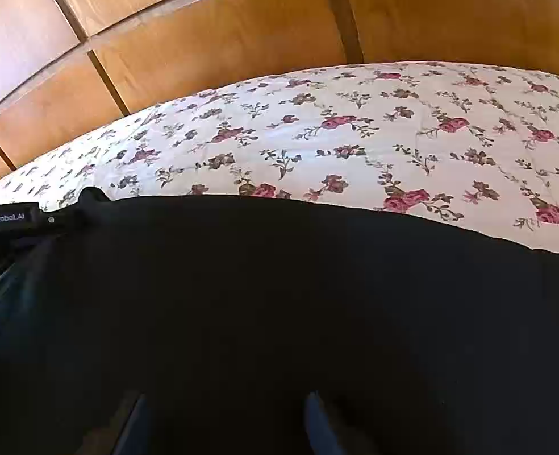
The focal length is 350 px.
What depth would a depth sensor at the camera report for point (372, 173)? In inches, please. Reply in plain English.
Approximately 9in.
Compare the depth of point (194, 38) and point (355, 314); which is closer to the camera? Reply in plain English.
It's point (355, 314).
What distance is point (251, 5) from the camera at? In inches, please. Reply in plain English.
16in, roughly.
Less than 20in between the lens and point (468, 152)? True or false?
true
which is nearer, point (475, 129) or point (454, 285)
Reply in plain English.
Pretty sure it's point (454, 285).
